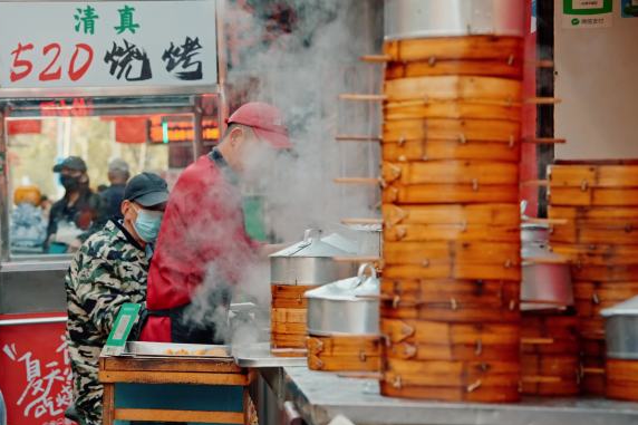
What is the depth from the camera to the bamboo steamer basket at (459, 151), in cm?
345.1
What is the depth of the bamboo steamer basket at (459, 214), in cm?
343.4
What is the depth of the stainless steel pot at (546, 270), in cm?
366.0
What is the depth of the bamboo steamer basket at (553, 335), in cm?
368.9
